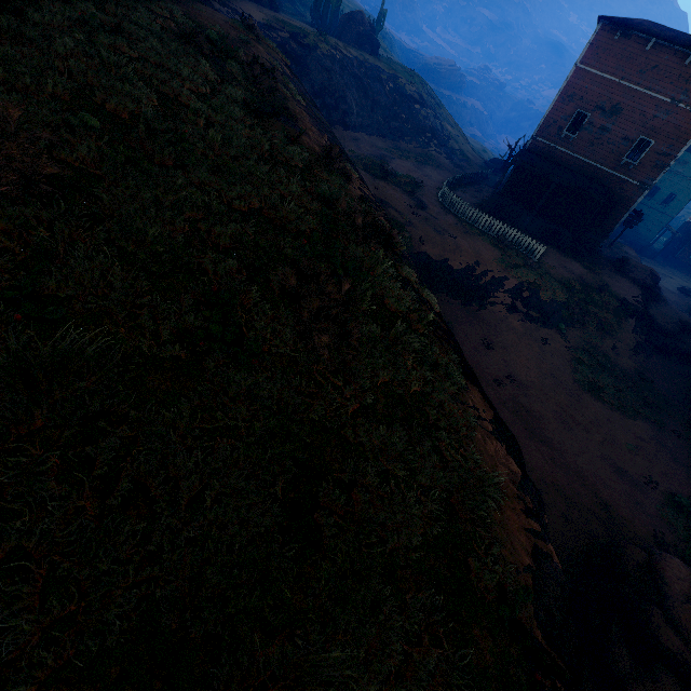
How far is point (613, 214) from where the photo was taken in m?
23.2

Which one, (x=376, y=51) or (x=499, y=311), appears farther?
(x=376, y=51)

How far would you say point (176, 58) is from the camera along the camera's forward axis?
7.34 m

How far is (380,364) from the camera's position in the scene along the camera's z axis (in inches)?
177

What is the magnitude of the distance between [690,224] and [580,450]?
182ft

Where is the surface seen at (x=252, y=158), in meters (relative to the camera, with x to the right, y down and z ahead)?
(-1.67, -3.35, 6.18)

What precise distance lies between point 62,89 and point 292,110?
26.2 ft

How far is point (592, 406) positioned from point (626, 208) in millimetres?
15795

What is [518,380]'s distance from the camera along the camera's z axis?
587 inches

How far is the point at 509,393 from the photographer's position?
14.0 m

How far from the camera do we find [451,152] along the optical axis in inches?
1499

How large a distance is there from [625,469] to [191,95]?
17.6 meters

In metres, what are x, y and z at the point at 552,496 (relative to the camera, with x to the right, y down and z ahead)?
(6.50, 4.74, 10.87)

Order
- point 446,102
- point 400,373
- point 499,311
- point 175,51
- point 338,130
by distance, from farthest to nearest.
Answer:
point 446,102
point 338,130
point 499,311
point 175,51
point 400,373

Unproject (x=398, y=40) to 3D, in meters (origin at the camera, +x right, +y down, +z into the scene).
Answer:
(11.85, -67.65, 76.62)

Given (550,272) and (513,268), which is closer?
(513,268)

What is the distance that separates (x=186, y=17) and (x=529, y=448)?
18045mm

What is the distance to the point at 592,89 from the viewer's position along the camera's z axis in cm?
2109

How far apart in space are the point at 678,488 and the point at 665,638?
8957 millimetres

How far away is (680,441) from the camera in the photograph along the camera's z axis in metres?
15.5

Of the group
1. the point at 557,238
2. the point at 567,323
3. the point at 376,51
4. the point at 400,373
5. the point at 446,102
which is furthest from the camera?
the point at 446,102

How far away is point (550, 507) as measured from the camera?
10523mm

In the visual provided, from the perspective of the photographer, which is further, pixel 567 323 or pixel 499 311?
pixel 567 323
